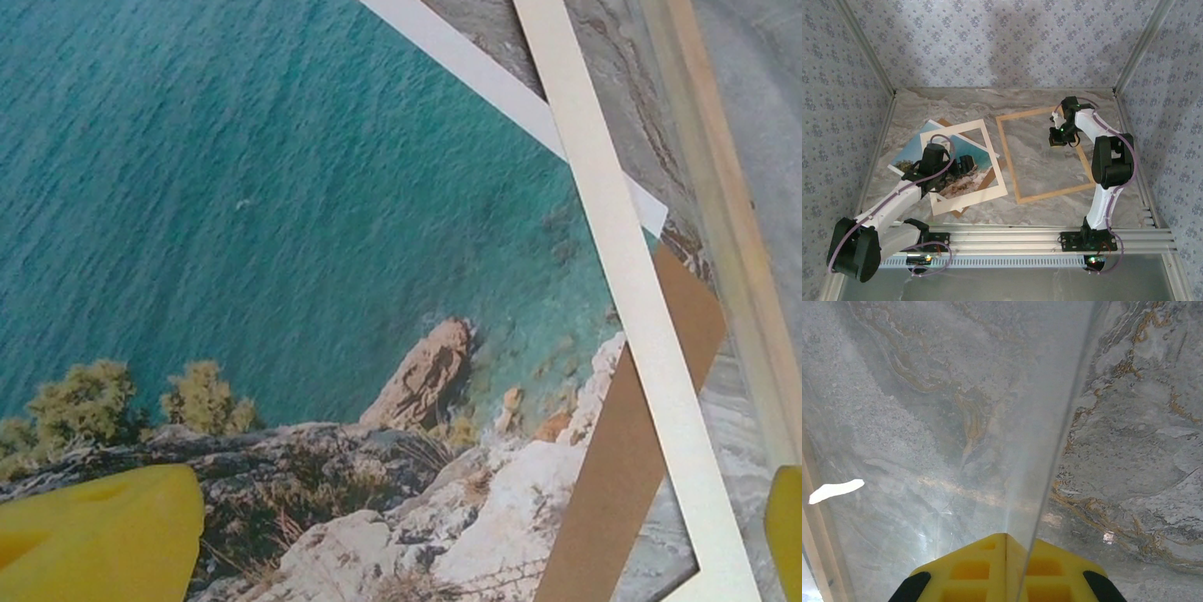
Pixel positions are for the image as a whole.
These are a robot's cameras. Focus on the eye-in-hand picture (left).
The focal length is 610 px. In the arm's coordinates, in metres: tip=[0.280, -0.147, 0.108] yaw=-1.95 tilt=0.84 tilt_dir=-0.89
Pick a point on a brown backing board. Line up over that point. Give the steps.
Brown backing board: at (623, 474)
Spot straight below the gripper: (329, 472)
Error right in the picture ≈ 0.106 m
Error up in the picture ≈ -0.004 m
Picture right, in the arm's axes = (cos(yaw), sin(yaw)) = (cos(-1.95), sin(-1.95)) = (-0.370, -0.929)
Picture up, in the arm's axes = (-sin(yaw), cos(yaw)) = (0.929, -0.370)
Move = error right × picture right + error up × picture up = 0.106 × (-0.370, -0.929) + (-0.004) × (0.929, -0.370) = (-0.043, -0.097) m
New position = tip + move = (0.280, -0.147) + (-0.043, -0.097) = (0.237, -0.244) m
Distance to move = √((-0.043)² + (-0.097)²) = 0.106 m
Already lined up (within 0.02 m)? 0.106 ≥ 0.02, so no
